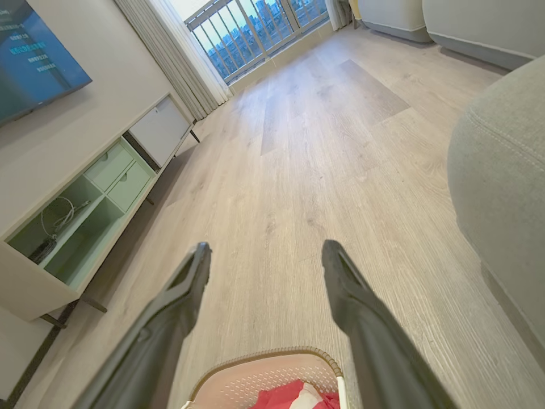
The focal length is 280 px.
Query: depth from camera for point [206, 165]
Use cm.
Result: 211 cm
Query: 20 cm: is point [516, 71] farther than that from the camera?
Result: yes
Query: Let me know the depth of point [153, 74]. Use cm.
Result: 326 cm
Query: How far off is point [310, 106] from point [516, 71], in cm?
Result: 154 cm
Query: Which of these two is further from the camera: point [159, 81], point [310, 106]?
Result: point [159, 81]
Query: Is point [98, 55] set back farther from the camera than point [150, 61]?
Result: no
